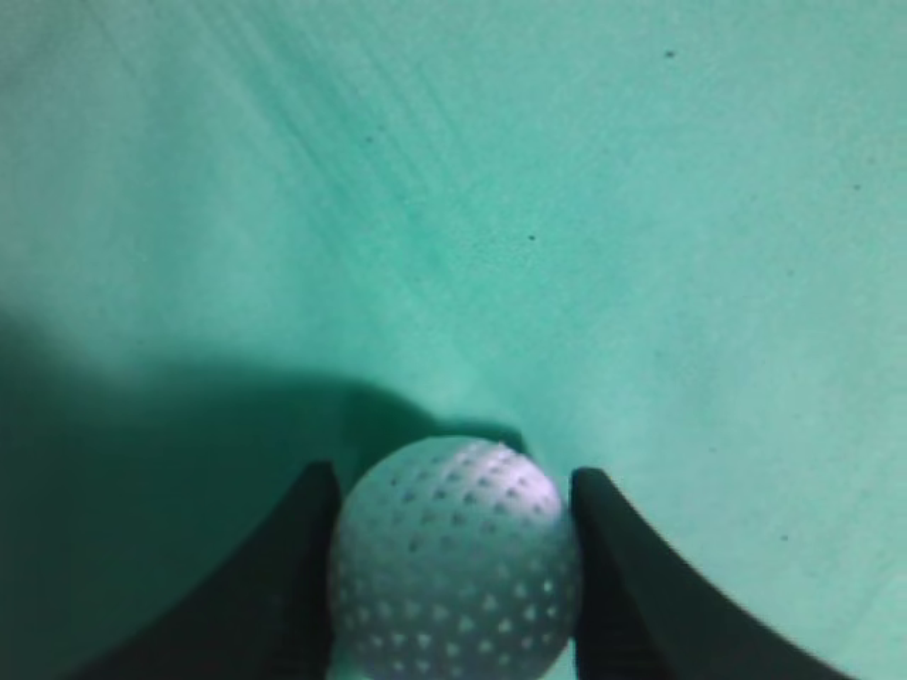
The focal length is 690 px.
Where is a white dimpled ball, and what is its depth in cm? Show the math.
Pixel: (455, 580)
Endpoints: (330, 558), (578, 558)
Apparent size = 578 - 330 = 248 px
Real size ≈ 3.5 cm
Distance = focal length × real size / apparent size = 690 × 3.5 / 248 = 9.7 cm
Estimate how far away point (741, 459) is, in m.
0.126
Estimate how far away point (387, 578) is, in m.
0.100
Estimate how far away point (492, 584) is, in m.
0.098
